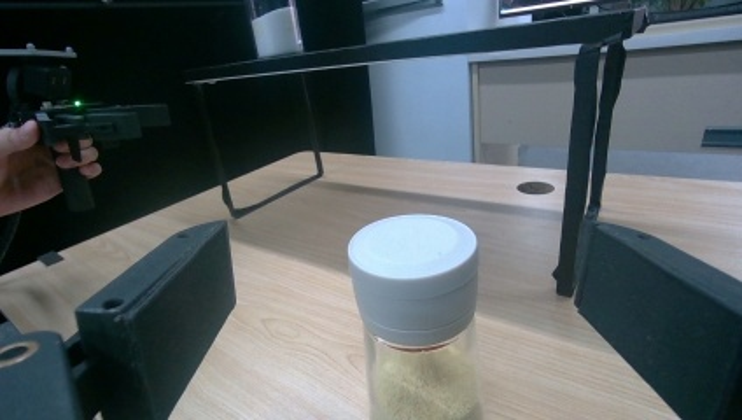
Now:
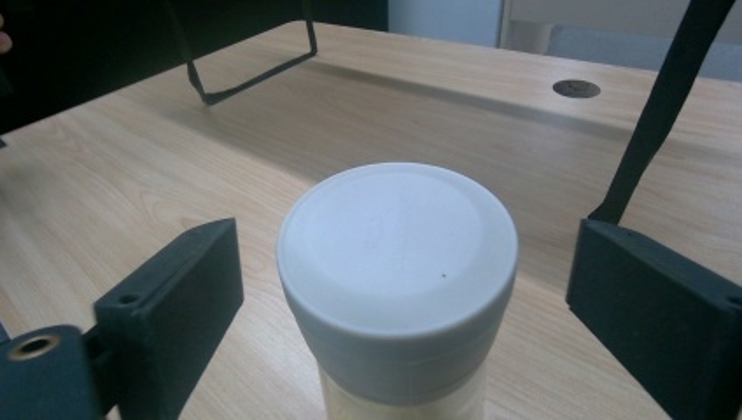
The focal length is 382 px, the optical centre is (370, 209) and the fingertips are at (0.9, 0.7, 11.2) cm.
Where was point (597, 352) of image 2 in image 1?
[575, 372]
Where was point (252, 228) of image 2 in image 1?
[285, 306]
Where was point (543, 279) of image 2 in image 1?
[525, 323]
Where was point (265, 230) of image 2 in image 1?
[296, 307]
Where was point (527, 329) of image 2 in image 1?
[516, 360]
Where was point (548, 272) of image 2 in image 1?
[528, 318]
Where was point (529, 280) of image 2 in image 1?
[514, 325]
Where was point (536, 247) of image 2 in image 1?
[516, 302]
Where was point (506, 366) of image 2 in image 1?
[502, 387]
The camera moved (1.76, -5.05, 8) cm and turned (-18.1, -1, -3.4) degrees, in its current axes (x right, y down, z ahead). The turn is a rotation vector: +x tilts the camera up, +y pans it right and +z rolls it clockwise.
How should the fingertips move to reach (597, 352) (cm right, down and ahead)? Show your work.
In image 1: (575, 372)
Lens distortion: small
Corrected for the turn = (575, 372) rotated by (18.1, 1, 3.4) degrees = (561, 254)
Disparity in y = 254 - 352 = -98 px
Pixels from centre = 254 - 209 = 45 px
Depth = (focal length * move down - pixels from centre * move ahead) / disparity = (382 * (-5.05) - 45 * 8) / (-98) = (-1929.1 - 360) / (-98) = -2289.1 / (-98) = 23.4 cm
Right of the camera ≈ 14.1 cm
Down from the camera ≈ 8.9 cm
Offset = (right, down, depth) - fingertips = (14.1, 8.9, 23.4) - (0.9, 0.7, 11.2) = (13.2, 8.2, 12.2) cm
Between the fingers? no
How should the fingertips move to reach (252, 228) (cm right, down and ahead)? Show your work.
In image 1: (285, 306)
Lens distortion: small
Corrected for the turn = (285, 306) rotated by (18.1, 1, 3.4) degrees = (292, 178)
Disparity in y = 178 - 228 = -50 px
Pixels from centre = 178 - 209 = -31 px
Depth = (focal length * move down - pixels from centre * move ahead) / disparity = (382 * (-5.05) - (-31) * 8) / (-50) = (-1929.1 - (-248)) / (-50) = -1681.1 / (-50) = 33.6 cm
Right of the camera = (x - centre x) * depth / focal length = (252 - 370) * 33.6 / 382 = -10.4 cm
Down from the camera = (y - centre y) * depth / focal length = (228 - 209) * 33.6 / 382 = 1.7 cm
Offset = (right, down, depth) - fingertips = (-10.4, 1.7, 33.6) - (0.9, 0.7, 11.2) = (-11.3, 1.0, 22.4) cm
Between the fingers? no
